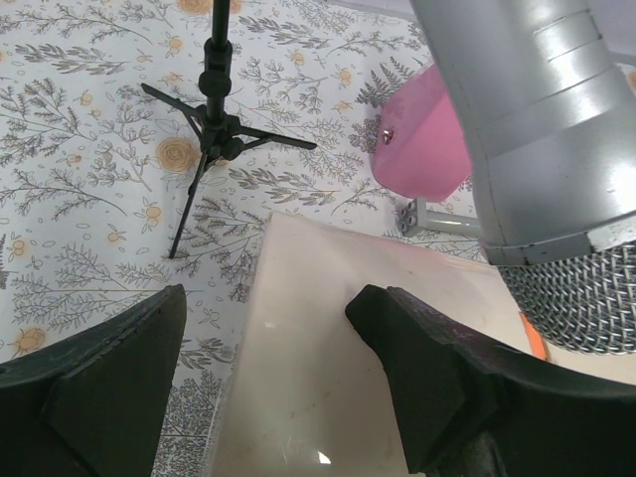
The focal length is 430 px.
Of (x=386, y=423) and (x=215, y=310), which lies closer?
(x=386, y=423)

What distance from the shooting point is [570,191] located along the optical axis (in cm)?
9.6

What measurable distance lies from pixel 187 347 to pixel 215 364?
0.028 m

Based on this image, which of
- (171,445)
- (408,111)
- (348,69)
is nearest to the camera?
(171,445)

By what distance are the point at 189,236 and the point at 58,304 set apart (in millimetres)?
124

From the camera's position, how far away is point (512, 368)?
0.265 feet

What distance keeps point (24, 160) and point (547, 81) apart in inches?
16.76

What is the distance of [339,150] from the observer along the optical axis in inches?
18.28

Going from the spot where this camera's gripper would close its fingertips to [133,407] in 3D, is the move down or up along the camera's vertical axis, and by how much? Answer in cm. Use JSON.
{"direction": "down", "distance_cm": 1.9}

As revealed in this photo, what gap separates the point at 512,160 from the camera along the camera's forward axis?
0.338ft

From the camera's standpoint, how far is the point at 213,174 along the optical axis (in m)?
0.417

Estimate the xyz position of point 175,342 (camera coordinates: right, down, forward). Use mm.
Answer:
(-47, 34, 136)

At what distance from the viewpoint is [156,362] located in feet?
0.376

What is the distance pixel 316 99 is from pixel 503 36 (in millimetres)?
396

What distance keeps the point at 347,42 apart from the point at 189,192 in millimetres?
291

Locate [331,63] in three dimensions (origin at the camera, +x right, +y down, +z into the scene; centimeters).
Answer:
(1.5, -20.5, 50.4)

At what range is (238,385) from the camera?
132 millimetres

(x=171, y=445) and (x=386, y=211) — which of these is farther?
(x=386, y=211)

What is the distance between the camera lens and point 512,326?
165 millimetres

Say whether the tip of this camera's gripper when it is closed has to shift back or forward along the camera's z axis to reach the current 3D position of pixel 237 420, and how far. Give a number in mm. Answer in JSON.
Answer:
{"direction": "back", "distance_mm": 22}

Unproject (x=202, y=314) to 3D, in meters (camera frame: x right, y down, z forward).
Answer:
(-0.103, 0.067, 0.369)

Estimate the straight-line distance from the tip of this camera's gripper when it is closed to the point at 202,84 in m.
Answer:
0.193

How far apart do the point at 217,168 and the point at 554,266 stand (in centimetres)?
36.3

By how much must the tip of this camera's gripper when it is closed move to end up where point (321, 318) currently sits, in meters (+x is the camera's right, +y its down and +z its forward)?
(0.015, 0.008, 0.002)

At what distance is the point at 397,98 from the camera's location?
44.7 centimetres

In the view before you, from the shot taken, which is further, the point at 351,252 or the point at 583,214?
the point at 351,252

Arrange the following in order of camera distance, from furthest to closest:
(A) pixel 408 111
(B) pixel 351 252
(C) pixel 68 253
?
(A) pixel 408 111
(C) pixel 68 253
(B) pixel 351 252
